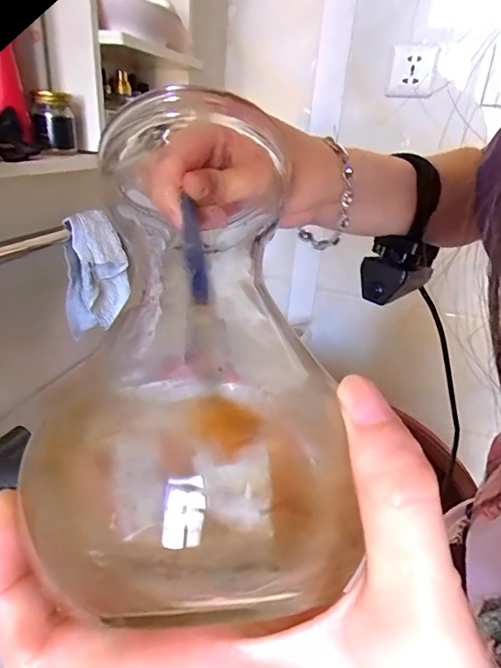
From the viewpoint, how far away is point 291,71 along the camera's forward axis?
94.6 cm

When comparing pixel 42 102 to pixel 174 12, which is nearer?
pixel 42 102

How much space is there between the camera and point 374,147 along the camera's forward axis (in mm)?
855

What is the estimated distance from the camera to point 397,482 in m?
0.085

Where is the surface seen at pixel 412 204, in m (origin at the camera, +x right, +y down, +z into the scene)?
(0.112, -0.090, 0.294)

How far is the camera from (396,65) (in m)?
0.792

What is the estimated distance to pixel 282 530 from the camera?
12.4 centimetres

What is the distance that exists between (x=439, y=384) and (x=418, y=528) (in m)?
1.061

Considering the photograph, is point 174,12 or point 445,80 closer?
point 174,12

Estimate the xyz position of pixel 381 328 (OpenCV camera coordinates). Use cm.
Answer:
(31.6, -1.3, 102.7)

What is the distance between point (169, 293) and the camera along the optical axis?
14.4cm

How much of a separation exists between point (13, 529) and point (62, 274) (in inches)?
17.16

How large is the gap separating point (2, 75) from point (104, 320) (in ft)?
0.879

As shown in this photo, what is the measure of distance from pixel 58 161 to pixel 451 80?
29.29 inches

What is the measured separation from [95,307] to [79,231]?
10.6cm

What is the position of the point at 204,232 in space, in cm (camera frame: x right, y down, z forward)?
(-2.0, -4.3, 18.2)

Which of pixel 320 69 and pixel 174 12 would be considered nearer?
pixel 174 12

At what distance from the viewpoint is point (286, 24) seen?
0.860 m

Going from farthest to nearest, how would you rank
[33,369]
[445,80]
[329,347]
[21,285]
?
[329,347], [445,80], [33,369], [21,285]

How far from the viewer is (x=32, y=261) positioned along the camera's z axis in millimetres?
444

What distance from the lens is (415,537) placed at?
82mm

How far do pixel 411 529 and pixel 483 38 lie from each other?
0.964m

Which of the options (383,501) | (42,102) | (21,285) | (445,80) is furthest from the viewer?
(445,80)
